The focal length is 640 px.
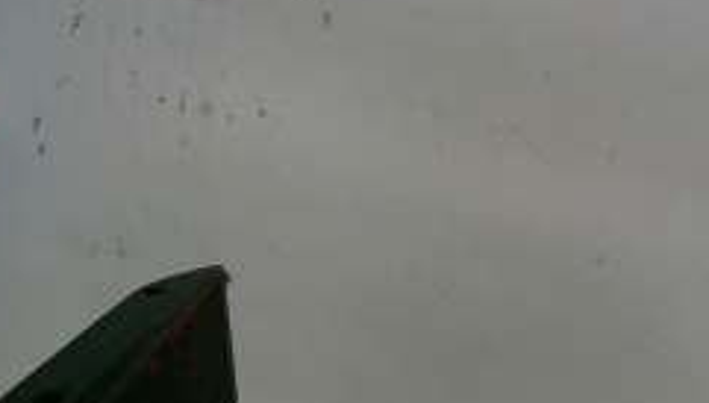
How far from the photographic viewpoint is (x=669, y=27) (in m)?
0.21

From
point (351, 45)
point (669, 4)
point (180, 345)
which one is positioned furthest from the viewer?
point (351, 45)

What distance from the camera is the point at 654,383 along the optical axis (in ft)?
0.73

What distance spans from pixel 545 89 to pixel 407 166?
0.06m

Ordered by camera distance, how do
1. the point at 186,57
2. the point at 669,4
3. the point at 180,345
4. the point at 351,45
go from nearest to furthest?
the point at 180,345, the point at 669,4, the point at 351,45, the point at 186,57

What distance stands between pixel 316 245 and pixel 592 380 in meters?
0.12

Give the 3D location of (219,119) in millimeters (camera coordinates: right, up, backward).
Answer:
(-53, 32, -269)

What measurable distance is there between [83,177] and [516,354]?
196mm

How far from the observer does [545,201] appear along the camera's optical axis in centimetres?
23.0

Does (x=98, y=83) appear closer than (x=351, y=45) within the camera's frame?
No

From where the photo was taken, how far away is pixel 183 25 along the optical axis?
0.27 meters

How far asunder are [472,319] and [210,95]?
13.6 centimetres

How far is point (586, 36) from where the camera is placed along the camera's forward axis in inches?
8.67

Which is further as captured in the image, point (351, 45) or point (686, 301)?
point (351, 45)

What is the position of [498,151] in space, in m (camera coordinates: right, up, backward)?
(0.054, 0.018, -0.234)

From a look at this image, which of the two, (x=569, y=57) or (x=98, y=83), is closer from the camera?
(x=569, y=57)

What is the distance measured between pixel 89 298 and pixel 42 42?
0.11 m

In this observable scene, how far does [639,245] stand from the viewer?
0.721ft

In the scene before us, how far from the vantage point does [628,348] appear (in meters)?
0.22

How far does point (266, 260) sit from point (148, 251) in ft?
0.18

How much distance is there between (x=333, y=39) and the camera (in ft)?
0.82

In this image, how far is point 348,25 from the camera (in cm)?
24.8

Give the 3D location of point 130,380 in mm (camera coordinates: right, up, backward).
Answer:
(-23, -19, -69)
